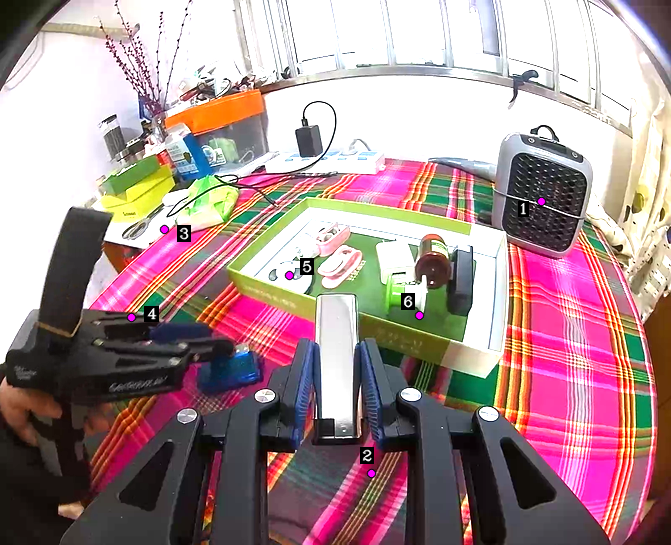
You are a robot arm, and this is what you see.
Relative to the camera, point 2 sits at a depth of 12 centimetres.
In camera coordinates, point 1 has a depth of 20 centimetres.
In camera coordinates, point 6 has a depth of 19 centimetres.
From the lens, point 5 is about 23 centimetres away.
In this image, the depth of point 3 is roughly 43 centimetres.
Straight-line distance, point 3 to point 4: 33 centimetres.
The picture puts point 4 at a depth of 17 centimetres.
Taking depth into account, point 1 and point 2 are 29 centimetres apart.
